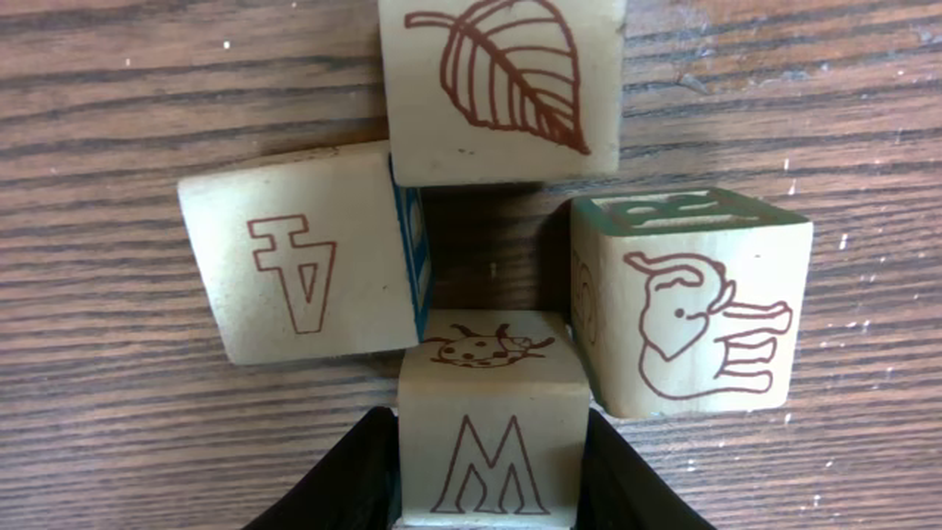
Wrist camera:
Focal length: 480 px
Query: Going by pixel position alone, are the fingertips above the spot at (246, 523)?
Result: Yes.
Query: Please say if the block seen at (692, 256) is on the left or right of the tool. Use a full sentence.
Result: The block seen at (692, 256) is positioned to the gripper's right.
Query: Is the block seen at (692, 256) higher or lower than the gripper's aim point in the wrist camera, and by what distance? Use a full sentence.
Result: To bring the jaws onto the block seen at (692, 256) vertically in the wrist view, the gripper should travel 4.4 centimetres up.
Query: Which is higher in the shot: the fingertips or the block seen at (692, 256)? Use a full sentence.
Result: In the shot, the block seen at (692, 256) appears higher than the fingertips.
